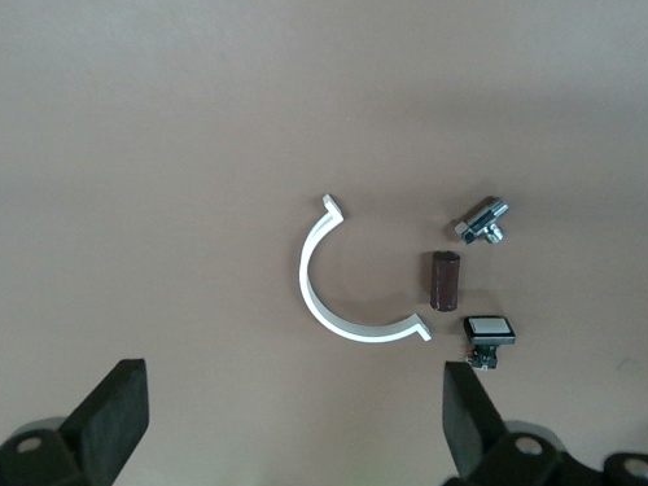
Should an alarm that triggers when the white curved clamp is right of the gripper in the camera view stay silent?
no
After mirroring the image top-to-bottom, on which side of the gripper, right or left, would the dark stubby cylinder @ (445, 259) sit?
right
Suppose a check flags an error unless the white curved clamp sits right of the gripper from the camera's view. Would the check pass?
yes
